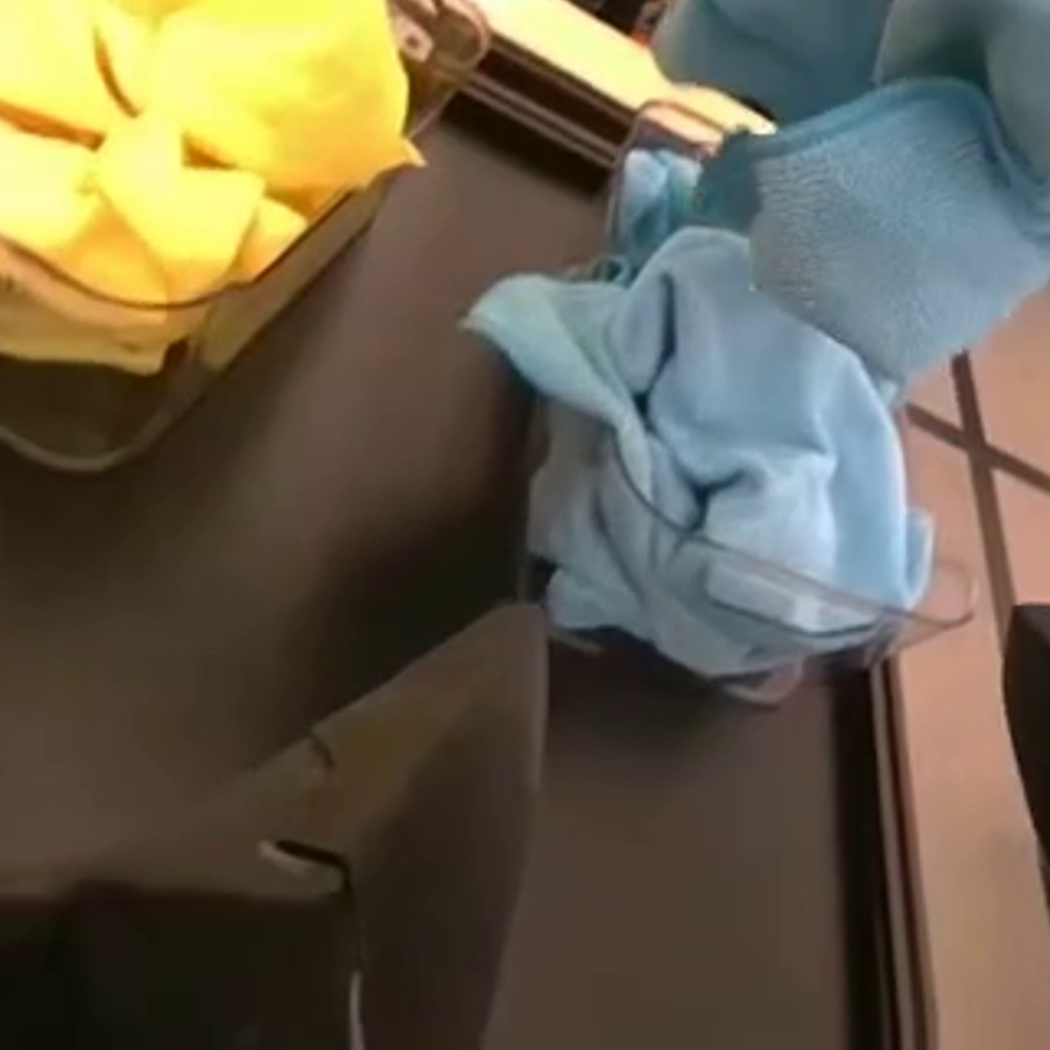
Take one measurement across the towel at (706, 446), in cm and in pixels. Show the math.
Actual span ~ 22.8 cm
Endpoints: (628, 165), (769, 672)
Span in pixels = sqrt((769 - 628)**2 + (672 - 165)**2) = 526 px
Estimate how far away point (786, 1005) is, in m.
0.404
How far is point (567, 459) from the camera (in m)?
0.410
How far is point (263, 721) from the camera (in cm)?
35.4
